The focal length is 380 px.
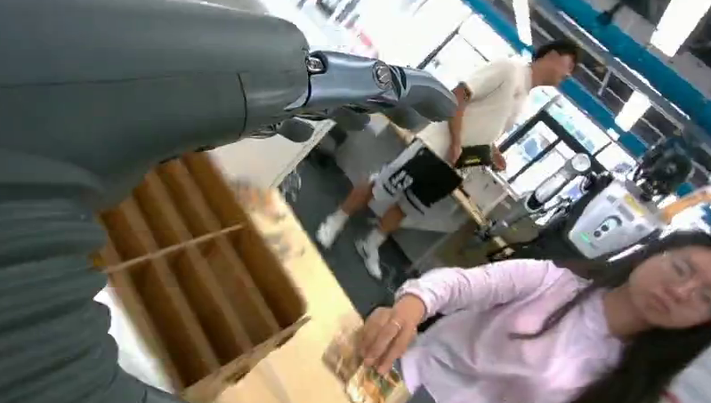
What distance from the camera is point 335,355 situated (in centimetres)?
50.4

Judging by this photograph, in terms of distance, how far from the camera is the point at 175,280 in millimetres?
280

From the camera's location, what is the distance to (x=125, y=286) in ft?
0.827

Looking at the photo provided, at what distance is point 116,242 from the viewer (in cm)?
28.4

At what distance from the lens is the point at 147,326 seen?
0.805 ft

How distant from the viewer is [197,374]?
0.800ft

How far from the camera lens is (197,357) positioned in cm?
24.6

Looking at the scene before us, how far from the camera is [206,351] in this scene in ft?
0.821

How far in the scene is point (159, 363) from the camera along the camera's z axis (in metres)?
0.236
